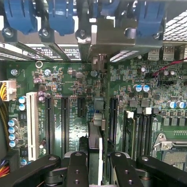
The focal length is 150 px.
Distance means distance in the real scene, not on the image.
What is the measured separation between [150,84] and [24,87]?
16.3 centimetres

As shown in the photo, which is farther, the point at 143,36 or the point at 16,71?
the point at 16,71

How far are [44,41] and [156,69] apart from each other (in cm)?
15.6

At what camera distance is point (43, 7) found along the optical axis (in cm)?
7.5

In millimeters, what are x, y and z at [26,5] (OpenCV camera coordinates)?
(-30, -39, 68)

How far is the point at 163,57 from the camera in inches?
7.19

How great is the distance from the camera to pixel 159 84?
20.1 cm

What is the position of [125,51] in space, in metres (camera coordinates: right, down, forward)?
(0.021, -0.029, 0.105)

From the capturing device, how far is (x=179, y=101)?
0.665ft

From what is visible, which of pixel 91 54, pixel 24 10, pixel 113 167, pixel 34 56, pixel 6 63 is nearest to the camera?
pixel 24 10

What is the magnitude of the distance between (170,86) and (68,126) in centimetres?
14.4

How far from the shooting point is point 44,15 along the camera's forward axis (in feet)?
0.26

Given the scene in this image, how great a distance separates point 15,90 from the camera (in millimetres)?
186

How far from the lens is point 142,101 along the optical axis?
0.20 m

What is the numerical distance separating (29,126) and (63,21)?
0.15 m

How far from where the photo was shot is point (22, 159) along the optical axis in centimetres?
19.7

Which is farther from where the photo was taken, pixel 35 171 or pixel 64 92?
pixel 64 92

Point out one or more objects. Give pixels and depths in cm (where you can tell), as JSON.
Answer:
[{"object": "gpu", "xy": [94, 134]}, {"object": "green motherboard", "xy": [68, 78], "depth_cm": 19.5}]
